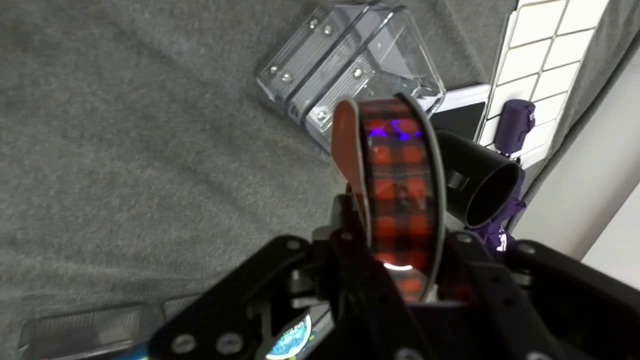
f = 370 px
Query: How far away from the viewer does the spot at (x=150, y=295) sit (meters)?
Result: about 0.364 meters
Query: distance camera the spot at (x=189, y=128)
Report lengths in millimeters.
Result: about 296 millimeters
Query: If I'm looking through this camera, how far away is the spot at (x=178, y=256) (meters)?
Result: about 0.358 meters
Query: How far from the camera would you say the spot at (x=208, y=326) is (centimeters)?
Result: about 8.4 centimeters
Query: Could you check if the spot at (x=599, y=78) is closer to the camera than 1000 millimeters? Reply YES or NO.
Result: YES
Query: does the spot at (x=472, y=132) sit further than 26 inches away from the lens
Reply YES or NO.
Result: NO
